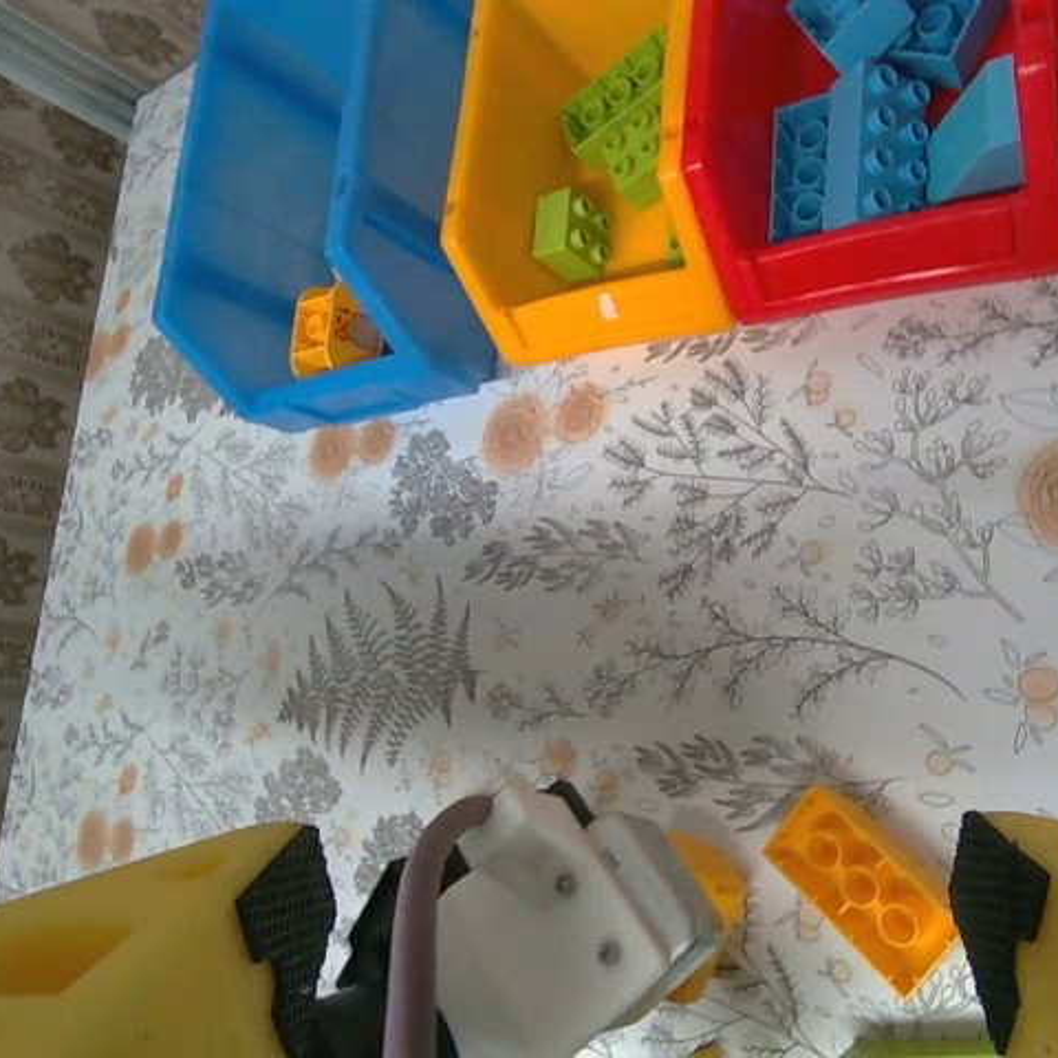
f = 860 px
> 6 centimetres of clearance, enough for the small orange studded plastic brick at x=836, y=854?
yes
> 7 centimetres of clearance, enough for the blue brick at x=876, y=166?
yes
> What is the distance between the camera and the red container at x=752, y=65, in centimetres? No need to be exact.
33
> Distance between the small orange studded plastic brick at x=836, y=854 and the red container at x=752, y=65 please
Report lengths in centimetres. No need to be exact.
30
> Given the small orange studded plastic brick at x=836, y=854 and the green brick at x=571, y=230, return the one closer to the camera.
small orange studded plastic brick
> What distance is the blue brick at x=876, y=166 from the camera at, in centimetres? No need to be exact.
31
